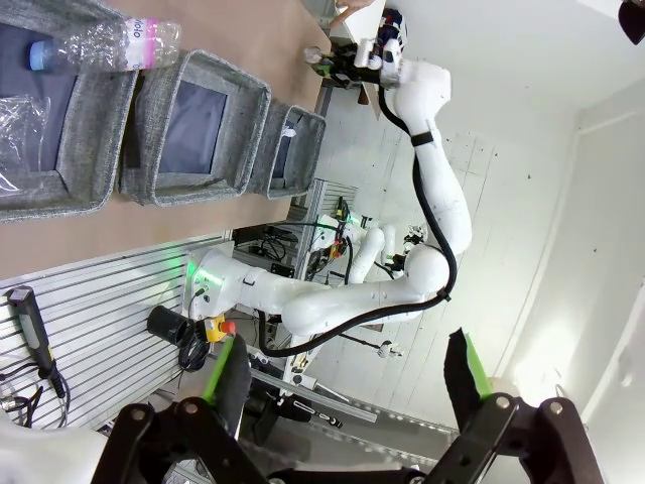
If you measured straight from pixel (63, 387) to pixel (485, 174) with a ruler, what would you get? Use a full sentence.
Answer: The actual distance between pixel (63, 387) and pixel (485, 174) is close to 359.5 cm.
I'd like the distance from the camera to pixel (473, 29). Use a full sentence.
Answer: In camera coordinates, pixel (473, 29) has a depth of 214.5 cm.
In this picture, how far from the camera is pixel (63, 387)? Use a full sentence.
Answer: From the viewpoint of this photo, pixel (63, 387) is 58.0 cm away.
